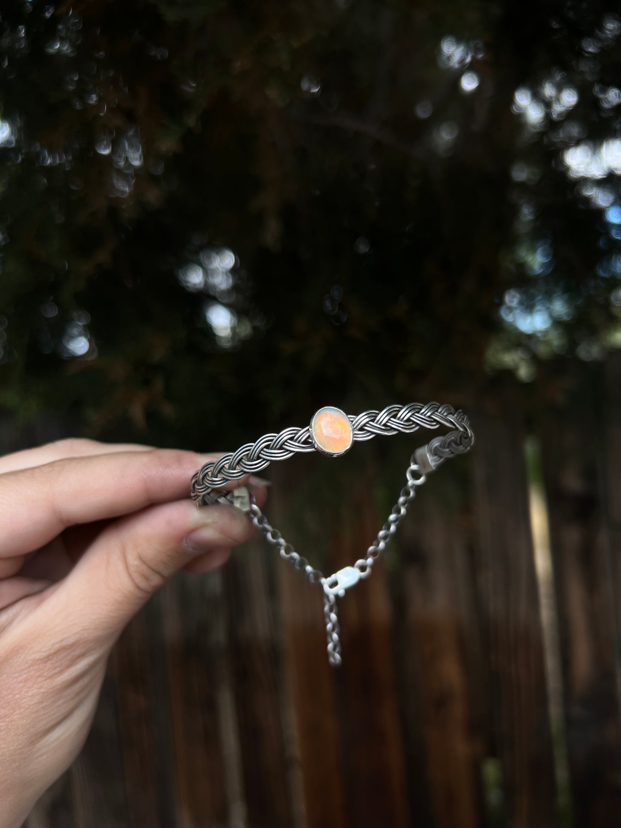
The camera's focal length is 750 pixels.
farther one between the braided silver bracelet at 336,444 and the point at 16,162	the point at 16,162
farther one between the point at 88,508 and the point at 567,41	the point at 567,41
farther one between the bezel setting at 315,440 and the point at 465,359	the point at 465,359
real distance the bezel setting at 315,440 to the braided silver bracelet at 336,444	5 mm
the point at 16,162 / the point at 465,359 distance	138 mm
